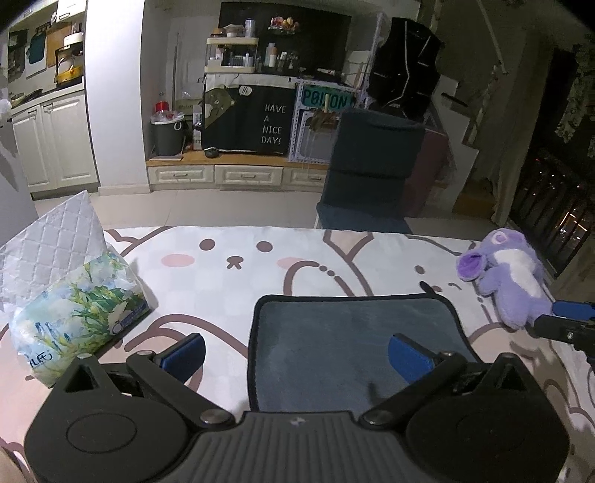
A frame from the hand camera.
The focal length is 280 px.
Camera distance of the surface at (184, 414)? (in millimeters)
Looks like 60 mm.
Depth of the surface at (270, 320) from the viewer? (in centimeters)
31.0 cm.
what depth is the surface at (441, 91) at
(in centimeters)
Looks like 145.1 cm.
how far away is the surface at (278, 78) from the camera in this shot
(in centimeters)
Maybe 144.9 cm.
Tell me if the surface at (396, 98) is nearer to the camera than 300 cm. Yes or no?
Yes
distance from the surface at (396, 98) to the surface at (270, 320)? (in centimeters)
Estimated: 180.9 cm.
